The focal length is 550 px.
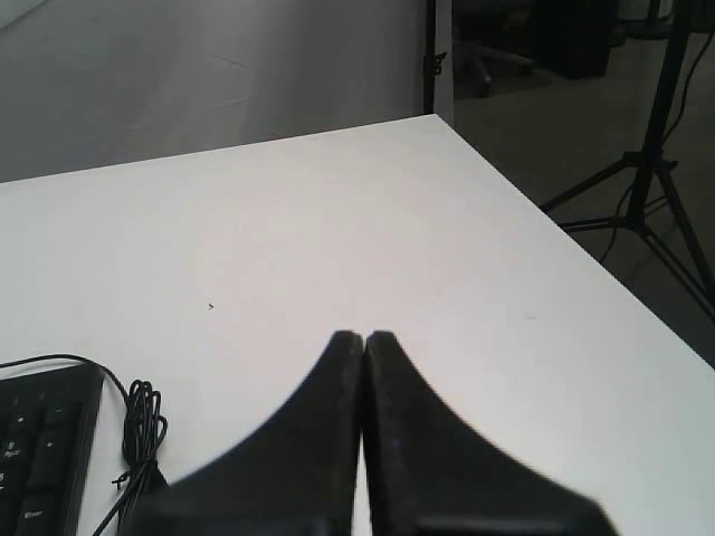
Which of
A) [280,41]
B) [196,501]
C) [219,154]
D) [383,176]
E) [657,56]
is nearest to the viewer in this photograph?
[196,501]

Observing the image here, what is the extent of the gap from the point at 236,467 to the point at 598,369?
0.993 ft

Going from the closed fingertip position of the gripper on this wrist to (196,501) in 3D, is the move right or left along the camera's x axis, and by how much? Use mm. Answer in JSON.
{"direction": "left", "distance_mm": 17}

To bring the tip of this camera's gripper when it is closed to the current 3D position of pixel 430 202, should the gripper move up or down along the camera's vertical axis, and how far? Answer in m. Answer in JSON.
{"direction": "up", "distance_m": 0.071}

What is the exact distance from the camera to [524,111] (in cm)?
248.0

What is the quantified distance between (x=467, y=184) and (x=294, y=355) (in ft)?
0.834

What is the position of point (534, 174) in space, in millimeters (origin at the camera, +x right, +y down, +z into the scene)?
(638, -252, 1980)

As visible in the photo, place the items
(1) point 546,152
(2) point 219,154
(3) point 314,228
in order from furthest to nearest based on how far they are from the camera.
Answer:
1. (1) point 546,152
2. (2) point 219,154
3. (3) point 314,228

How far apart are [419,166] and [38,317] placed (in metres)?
0.353

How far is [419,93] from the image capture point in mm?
1078

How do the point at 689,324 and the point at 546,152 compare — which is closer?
the point at 689,324

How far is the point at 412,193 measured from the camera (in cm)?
50.6

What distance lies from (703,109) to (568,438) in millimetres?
2598

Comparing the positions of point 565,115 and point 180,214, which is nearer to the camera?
point 180,214

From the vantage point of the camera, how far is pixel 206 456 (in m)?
0.289

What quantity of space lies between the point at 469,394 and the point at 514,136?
2.104 meters

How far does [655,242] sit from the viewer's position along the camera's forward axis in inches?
49.47

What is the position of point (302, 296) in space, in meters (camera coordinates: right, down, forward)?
(-0.039, 0.037, 0.393)

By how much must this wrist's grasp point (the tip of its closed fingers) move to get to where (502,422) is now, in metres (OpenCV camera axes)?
(0.076, 0.061, 0.174)

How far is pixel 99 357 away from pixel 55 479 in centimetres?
10.2

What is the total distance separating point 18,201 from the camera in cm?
54.3

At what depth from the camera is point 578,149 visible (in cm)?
212.7

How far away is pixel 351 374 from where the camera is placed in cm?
9.3

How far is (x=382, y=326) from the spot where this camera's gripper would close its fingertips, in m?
0.242

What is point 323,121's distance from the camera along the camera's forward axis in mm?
1034

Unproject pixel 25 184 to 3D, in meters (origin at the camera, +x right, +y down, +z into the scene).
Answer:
(-0.343, -0.062, 0.575)
